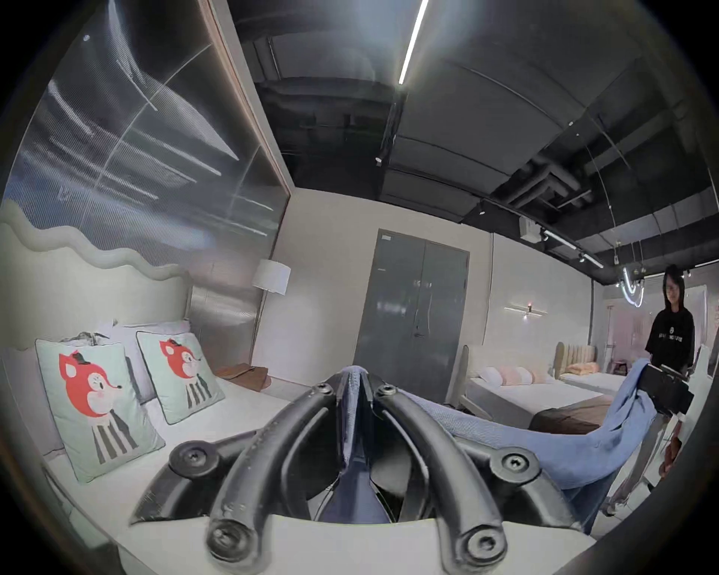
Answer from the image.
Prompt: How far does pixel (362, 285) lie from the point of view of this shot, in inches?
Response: 111

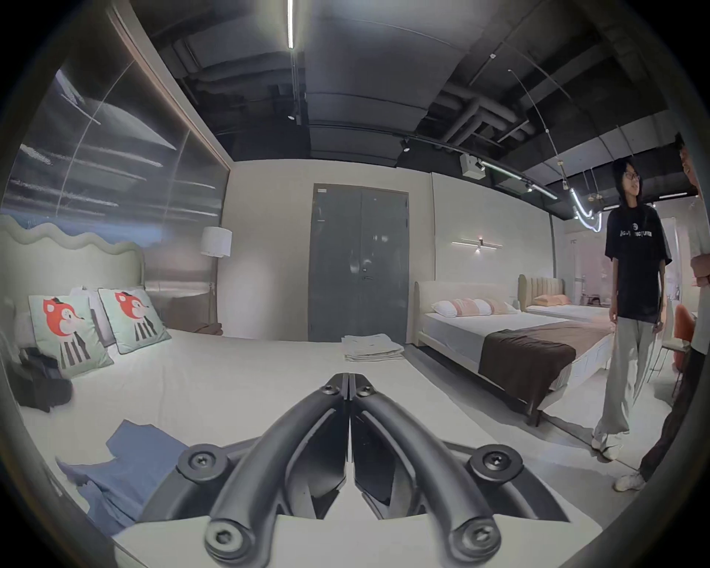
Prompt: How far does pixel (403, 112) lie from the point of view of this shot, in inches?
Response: 70

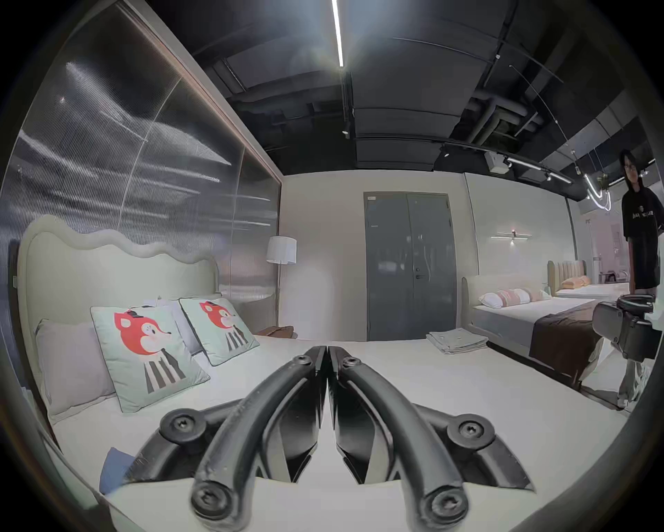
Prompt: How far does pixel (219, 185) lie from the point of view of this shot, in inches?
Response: 63

